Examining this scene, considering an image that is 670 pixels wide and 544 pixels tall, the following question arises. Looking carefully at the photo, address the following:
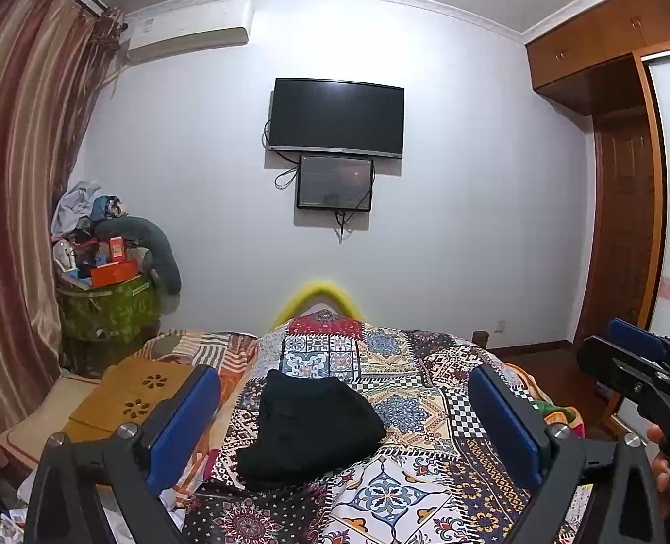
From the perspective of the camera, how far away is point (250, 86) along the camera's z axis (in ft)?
4.703

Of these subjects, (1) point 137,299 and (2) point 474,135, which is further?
(2) point 474,135

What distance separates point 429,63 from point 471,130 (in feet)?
1.684

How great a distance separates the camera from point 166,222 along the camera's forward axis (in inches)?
60.34

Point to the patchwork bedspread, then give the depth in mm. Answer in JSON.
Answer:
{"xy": [392, 504], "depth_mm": 304}

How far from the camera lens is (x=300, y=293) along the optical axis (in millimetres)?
1676

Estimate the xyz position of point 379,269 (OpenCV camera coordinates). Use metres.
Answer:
(0.256, -0.015, 1.709)

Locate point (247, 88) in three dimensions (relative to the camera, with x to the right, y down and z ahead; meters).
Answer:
(-0.511, -1.063, 1.435)

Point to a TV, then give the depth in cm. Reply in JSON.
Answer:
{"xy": [336, 118], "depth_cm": 144.3}

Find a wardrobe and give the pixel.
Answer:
(634, 189)

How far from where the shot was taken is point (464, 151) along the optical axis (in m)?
1.609

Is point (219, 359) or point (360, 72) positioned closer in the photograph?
point (219, 359)

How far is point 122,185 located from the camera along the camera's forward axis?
4.770 feet

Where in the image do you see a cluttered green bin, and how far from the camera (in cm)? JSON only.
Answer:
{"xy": [105, 310], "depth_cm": 114.6}

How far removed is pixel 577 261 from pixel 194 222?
2.806m

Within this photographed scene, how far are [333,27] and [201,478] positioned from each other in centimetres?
212.4

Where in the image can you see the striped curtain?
[8,213]

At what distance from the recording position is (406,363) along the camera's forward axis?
32.07 inches

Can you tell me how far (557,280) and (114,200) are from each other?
10.016ft

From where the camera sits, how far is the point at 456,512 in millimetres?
276

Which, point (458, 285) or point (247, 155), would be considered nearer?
point (247, 155)

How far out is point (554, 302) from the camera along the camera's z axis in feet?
6.228
